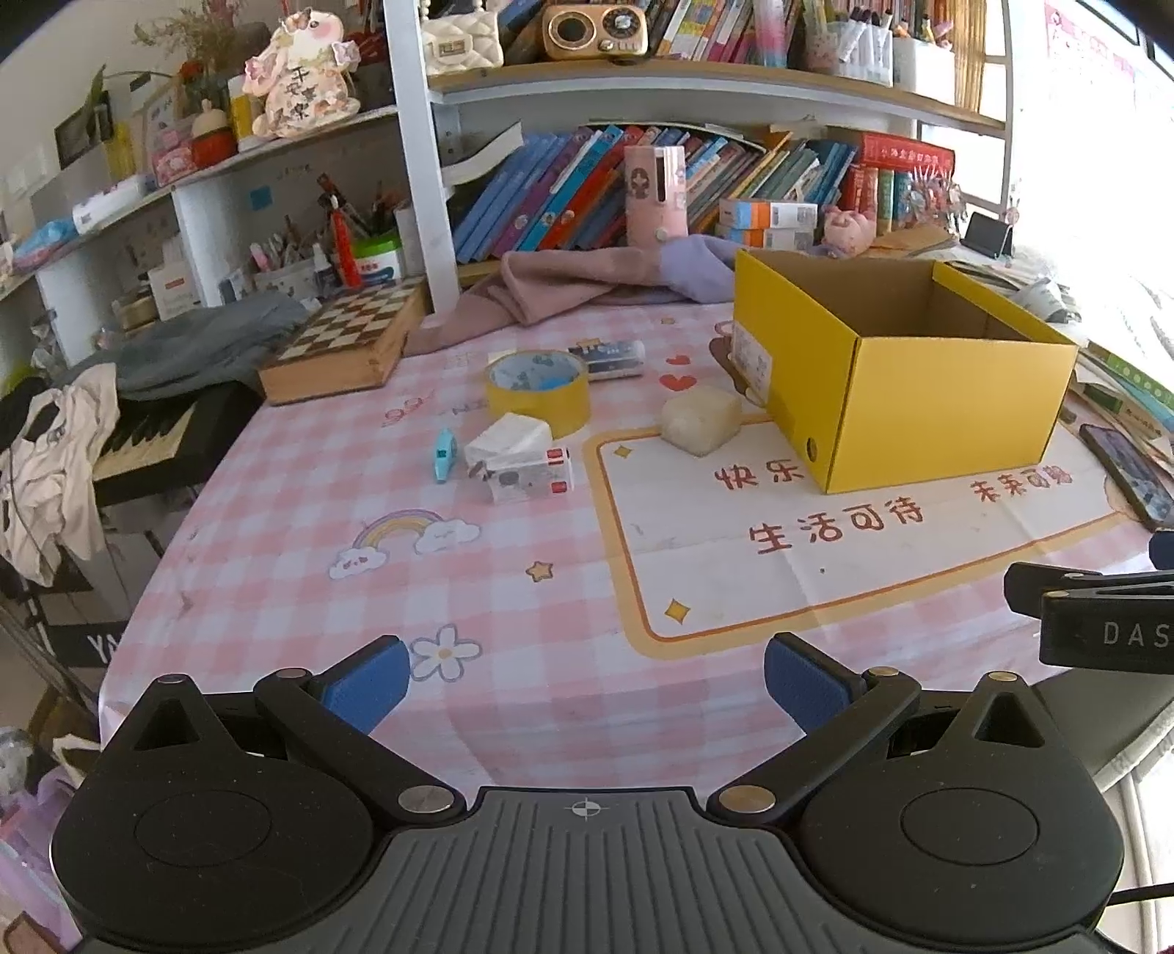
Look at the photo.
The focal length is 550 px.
Between the chessboard box located at (345,344) and the pale soap-like block, the one lying at greater depth is the chessboard box.
A gripper closing on the pale soap-like block needs an opening of about 6.0 cm.
In this image, the depth of the white tissue pack located at (508,441) is roughly 39.2 cm.
Between the light blue clip and the open yellow cardboard box located at (918,395), the one more in the foreground is the open yellow cardboard box.
In this photo, of the keyboard and the small white box located at (530,476), the one closer to the camera is the small white box.
